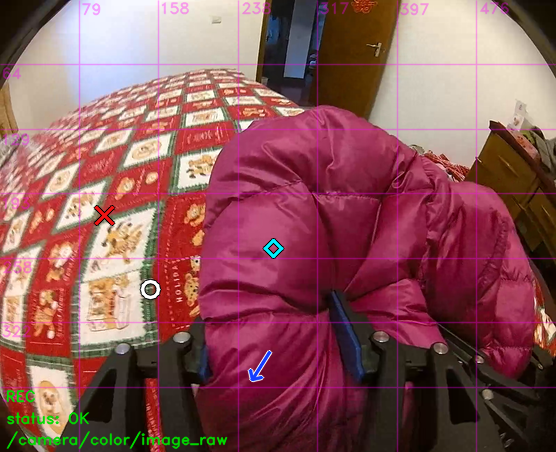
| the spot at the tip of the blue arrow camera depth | 2.7 inches |
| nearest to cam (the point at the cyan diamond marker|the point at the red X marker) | the point at the cyan diamond marker |
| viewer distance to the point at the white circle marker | 5.6 inches |
